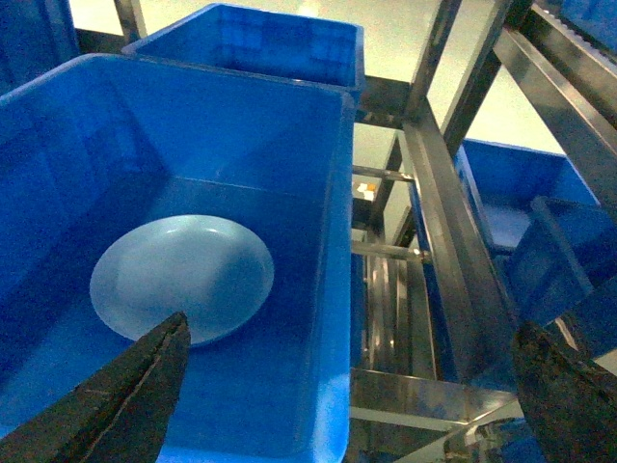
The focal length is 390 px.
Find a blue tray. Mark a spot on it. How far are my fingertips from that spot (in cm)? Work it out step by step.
Where the fingertips would meet: at (348, 327), depth ≈ 10.1 cm
Blue tray: at (252, 40), depth ≈ 85.9 cm
Forward = object depth - fingertip depth = 85.9 - 10.1 = 75.8 cm
Right of the fingertips ≈ -14.8 cm
Down from the fingertips ≈ -46.8 cm
Straight-line distance = √(forward² + right² + down²) = √(75.8² + (-14.8)² + (-46.8)²) = 90.3 cm
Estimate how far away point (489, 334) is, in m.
0.422
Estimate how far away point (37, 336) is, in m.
0.362
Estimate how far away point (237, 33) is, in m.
0.850
